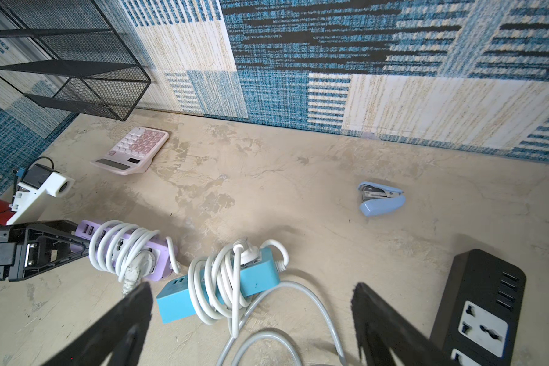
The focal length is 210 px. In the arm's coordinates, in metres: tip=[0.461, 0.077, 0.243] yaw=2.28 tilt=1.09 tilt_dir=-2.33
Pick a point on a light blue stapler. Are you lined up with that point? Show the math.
Light blue stapler: pixel (383, 199)
Going straight down, the gripper lands at: (288, 325)
Error right in the image ≈ 0.154 m
Error up in the image ≈ 0.144 m
Image right, in the arm's axes = (cos(yaw), sin(yaw)) = (cos(2.28), sin(2.28)) = (-0.651, 0.759)
Image up, in the arm's axes = (-sin(yaw), cos(yaw)) = (-0.759, -0.651)
Move = error right * image right + error up * image up = 0.154 * (-0.651, 0.759) + 0.144 * (-0.759, -0.651) = (-0.210, 0.023) m
Goal = tip + move = (0.461, 0.077) + (-0.210, 0.023) = (0.251, 0.100) m
Length of the move = sqrt((-0.210)^2 + 0.023^2) = 0.211 m
Lined up (within 0.02 m)? 0.211 >= 0.02, so no
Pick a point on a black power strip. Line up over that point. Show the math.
Black power strip: pixel (476, 319)
Going straight down, the gripper lands at: (288, 325)
Error right in the image ≈ 0.201 m
Error up in the image ≈ 0.003 m
Image right, in the arm's axes = (cos(yaw), sin(yaw)) = (cos(2.28), sin(2.28)) = (-0.651, 0.759)
Image up, in the arm's axes = (-sin(yaw), cos(yaw)) = (-0.759, -0.651)
Move = error right * image right + error up * image up = 0.201 * (-0.651, 0.759) + 0.003 * (-0.759, -0.651) = (-0.133, 0.151) m
Goal = tip + move = (0.461, 0.077) + (-0.133, 0.151) = (0.328, 0.228) m
Length of the move = sqrt((-0.133)^2 + 0.151^2) = 0.201 m
Lined up to begin with (within 0.02 m)? 0.201 >= 0.02, so no
